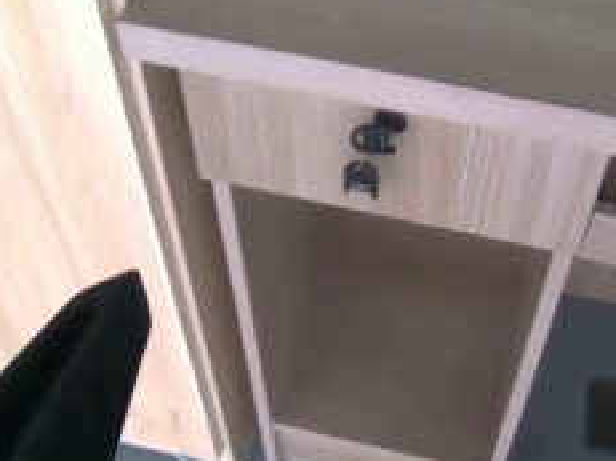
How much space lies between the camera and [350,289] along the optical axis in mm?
1105

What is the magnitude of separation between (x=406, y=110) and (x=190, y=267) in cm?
29.1

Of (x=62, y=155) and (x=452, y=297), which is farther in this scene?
(x=452, y=297)

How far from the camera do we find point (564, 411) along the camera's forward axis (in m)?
1.128

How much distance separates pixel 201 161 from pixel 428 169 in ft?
0.548

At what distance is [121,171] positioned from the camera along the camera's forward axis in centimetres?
66.5

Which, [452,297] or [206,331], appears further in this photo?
[452,297]

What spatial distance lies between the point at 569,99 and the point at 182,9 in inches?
9.50

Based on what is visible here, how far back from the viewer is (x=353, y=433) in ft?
3.226

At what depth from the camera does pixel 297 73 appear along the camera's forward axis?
0.547 metres

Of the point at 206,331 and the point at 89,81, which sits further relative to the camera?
the point at 206,331

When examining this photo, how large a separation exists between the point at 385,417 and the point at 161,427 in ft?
0.827

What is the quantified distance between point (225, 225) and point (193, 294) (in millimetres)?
91

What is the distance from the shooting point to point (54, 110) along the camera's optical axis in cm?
63.6

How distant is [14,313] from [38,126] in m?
0.270

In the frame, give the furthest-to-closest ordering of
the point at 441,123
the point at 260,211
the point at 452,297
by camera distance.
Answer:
the point at 452,297 > the point at 260,211 > the point at 441,123

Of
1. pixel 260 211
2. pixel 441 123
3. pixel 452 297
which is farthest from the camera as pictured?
pixel 452 297

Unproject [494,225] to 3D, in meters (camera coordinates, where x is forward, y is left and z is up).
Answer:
(0.616, -0.133, 0.002)

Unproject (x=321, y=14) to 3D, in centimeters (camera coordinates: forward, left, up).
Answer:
(56.4, -1.0, 13.1)

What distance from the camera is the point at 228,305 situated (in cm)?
85.8

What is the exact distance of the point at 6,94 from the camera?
635 millimetres

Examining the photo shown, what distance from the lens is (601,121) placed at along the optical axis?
50.6 centimetres

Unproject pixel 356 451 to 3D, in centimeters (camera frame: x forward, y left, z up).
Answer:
(99.1, -5.6, -25.7)
